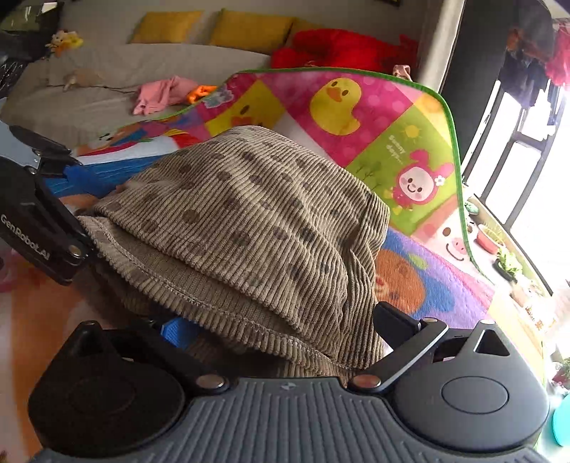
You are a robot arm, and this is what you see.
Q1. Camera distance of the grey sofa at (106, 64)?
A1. 104.3 centimetres.

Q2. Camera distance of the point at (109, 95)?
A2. 86.5 centimetres.

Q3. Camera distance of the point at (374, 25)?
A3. 90.5 centimetres.

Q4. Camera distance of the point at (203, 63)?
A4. 98.7 centimetres.

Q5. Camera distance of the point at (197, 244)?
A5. 12.5 centimetres.

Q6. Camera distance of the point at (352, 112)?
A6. 45.5 centimetres.

